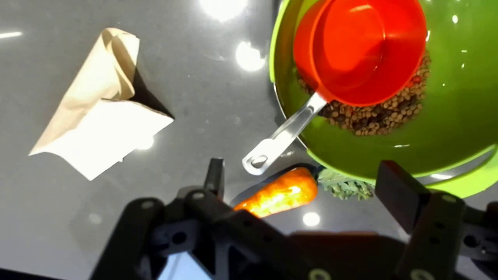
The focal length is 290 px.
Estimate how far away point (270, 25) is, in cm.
26.6
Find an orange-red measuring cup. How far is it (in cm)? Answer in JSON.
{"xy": [362, 42], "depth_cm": 25.6}
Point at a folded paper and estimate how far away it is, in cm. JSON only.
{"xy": [85, 101], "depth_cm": 29.6}
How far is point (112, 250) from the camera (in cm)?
8.5
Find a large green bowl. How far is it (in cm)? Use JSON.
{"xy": [463, 101], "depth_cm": 24.6}
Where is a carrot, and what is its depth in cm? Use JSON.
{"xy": [287, 191], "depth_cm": 30.6}
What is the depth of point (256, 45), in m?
0.275
